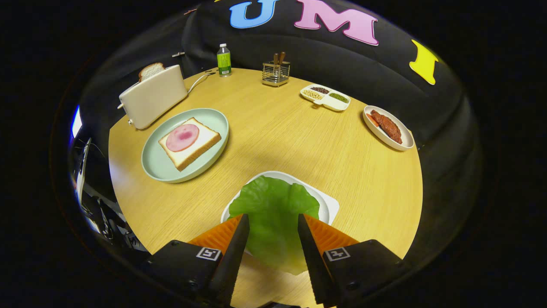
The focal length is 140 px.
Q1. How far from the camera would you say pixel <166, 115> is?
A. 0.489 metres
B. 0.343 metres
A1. B

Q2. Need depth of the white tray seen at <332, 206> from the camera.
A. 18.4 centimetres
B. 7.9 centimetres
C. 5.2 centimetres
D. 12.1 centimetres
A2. A

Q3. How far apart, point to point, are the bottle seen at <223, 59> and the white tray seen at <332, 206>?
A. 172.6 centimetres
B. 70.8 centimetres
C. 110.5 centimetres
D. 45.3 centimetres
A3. B

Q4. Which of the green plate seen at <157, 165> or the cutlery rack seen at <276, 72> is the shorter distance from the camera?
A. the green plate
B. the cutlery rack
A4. A

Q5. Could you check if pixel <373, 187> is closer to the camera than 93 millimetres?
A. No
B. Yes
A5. A

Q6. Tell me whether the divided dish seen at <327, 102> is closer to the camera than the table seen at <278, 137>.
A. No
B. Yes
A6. A

